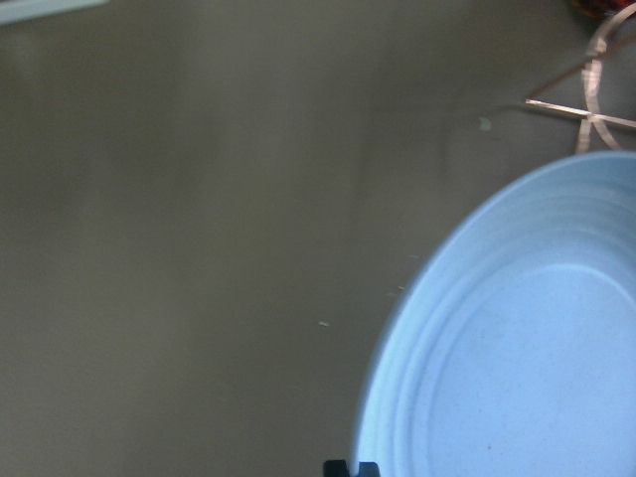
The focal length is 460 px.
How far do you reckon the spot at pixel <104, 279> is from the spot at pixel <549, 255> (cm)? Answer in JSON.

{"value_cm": 23.8}

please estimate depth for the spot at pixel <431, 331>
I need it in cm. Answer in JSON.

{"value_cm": 18.1}

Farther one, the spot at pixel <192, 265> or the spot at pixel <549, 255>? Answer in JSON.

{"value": "spot at pixel <192, 265>"}

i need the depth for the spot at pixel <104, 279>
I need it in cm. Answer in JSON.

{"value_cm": 27.3}

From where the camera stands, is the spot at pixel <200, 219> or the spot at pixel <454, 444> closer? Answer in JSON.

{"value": "spot at pixel <454, 444>"}

